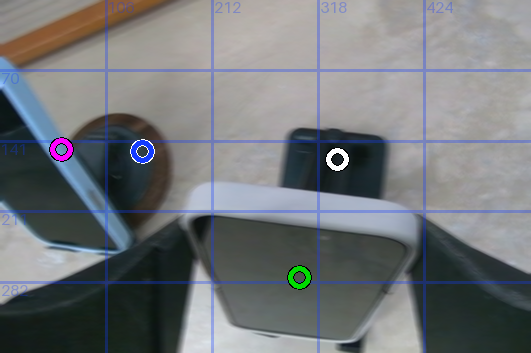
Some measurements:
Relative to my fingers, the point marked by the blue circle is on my left.
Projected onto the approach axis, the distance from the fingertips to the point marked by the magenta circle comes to 6cm.
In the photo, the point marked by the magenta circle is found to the left of the gripper.
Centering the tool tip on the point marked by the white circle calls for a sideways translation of 2cm right.
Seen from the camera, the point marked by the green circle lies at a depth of 15cm.
